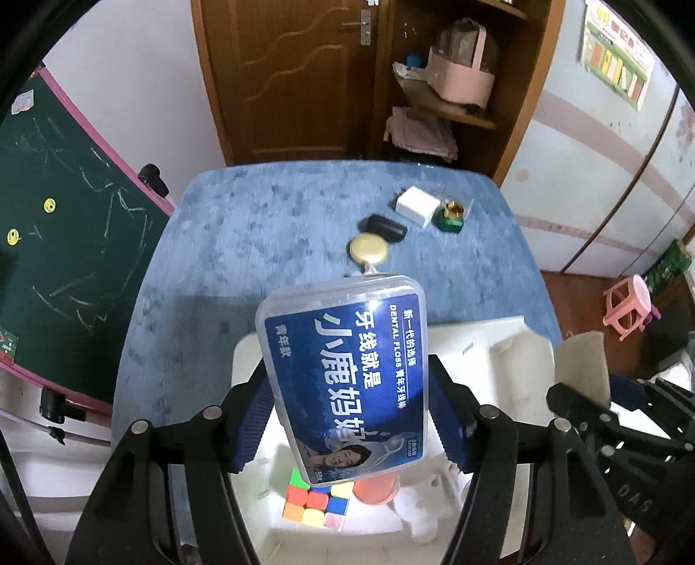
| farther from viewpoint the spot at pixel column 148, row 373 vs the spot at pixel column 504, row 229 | The spot at pixel column 504, row 229. |
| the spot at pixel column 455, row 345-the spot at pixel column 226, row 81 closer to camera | The spot at pixel column 455, row 345. |
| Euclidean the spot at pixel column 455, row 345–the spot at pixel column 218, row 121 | 1468 mm. |
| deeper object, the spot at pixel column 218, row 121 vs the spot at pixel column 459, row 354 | The spot at pixel column 218, row 121. |
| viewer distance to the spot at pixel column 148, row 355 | 274 mm. |
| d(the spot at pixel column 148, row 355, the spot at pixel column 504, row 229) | 584 mm. |
